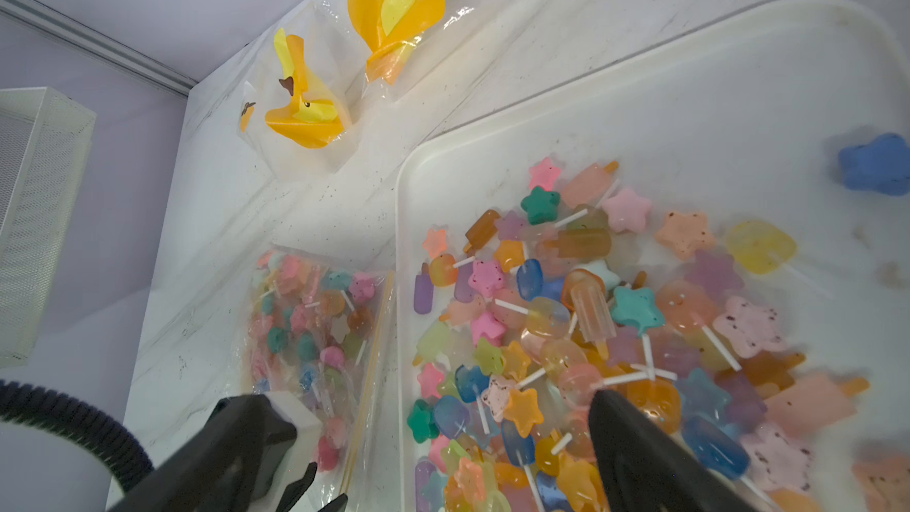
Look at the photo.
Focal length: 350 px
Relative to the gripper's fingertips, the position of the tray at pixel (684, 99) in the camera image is higher.
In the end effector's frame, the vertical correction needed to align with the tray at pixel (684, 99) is 0.05 m up.
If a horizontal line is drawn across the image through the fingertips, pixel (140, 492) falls below it.
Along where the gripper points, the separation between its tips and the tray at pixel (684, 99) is 0.14 m.
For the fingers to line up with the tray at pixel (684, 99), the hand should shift 0.14 m to the right.
